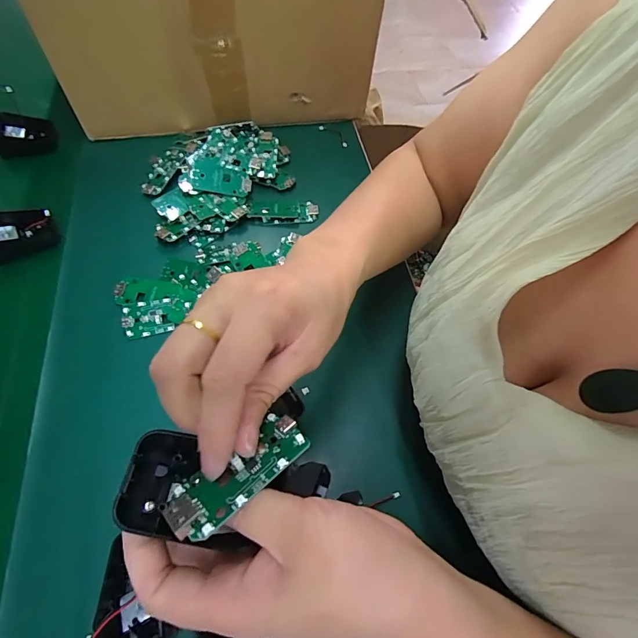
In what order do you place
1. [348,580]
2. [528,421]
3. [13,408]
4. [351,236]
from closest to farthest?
[348,580] < [528,421] < [351,236] < [13,408]

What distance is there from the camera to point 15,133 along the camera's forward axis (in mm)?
478

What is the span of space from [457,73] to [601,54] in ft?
7.80

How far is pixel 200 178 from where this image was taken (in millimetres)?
419

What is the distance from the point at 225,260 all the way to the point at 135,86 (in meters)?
0.24

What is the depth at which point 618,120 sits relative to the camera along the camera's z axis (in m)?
0.15

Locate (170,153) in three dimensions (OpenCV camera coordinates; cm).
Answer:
(-17.3, -19.2, 45.1)

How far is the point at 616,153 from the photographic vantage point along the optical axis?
0.495 ft

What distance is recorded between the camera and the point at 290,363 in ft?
0.60

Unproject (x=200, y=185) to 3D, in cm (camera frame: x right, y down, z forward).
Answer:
(-12.9, -14.4, 41.9)

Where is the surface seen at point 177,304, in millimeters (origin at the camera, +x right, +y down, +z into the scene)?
(-129, -13, 353)

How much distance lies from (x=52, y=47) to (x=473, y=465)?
1.723 feet

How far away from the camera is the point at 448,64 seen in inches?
83.65

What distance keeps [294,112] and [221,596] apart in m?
0.51

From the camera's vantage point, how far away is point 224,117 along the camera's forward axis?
495 millimetres

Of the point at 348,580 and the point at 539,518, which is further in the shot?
the point at 539,518

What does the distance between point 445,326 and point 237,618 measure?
153 millimetres

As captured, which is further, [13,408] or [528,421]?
[13,408]

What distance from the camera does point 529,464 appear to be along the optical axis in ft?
0.52

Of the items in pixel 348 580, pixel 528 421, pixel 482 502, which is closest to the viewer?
pixel 348 580

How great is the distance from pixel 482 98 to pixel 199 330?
232 millimetres

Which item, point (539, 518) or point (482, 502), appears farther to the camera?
point (482, 502)

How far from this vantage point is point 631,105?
0.15 metres
